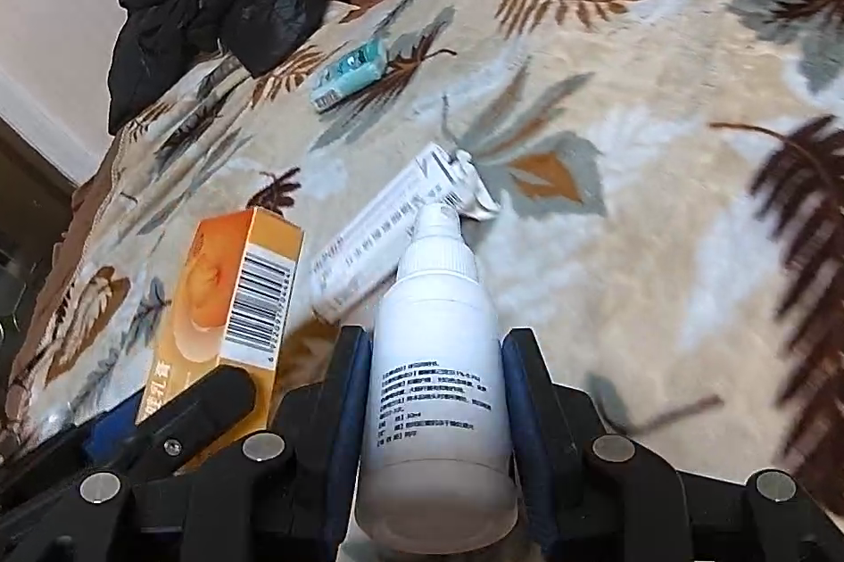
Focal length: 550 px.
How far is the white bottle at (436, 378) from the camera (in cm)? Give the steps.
Physical size ~ 2.7 cm
Edge pixels: (370, 372), (504, 386)
Size in pixels = sqrt((504 - 370)**2 + (386 - 372)**2) = 135 px
Distance from the camera = focal length * physical size / size in pixels = 550 * 2.7 / 135 = 11.0 cm
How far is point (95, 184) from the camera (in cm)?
78.0
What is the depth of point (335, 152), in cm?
43.3
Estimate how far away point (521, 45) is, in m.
0.380
